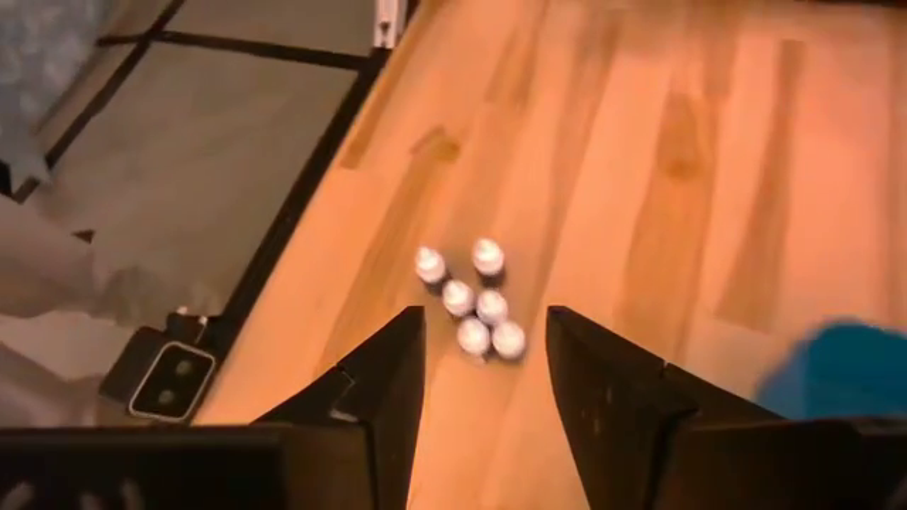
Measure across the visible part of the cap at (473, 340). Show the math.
True span ≈ 2.0 cm
Edge pixels: (473, 318), (473, 354)
Apparent span = 354 - 318 = 36 px
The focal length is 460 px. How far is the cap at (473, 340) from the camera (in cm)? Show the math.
Depth = focal length × true span / apparent span = 460 × 2.0 / 36 = 25.6 cm
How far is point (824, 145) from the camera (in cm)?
30.3
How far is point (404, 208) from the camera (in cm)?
33.6
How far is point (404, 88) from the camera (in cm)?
39.0
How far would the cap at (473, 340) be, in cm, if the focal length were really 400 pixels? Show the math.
Depth = focal length × true span / apparent span = 400 × 2.0 / 36 = 22.2 cm
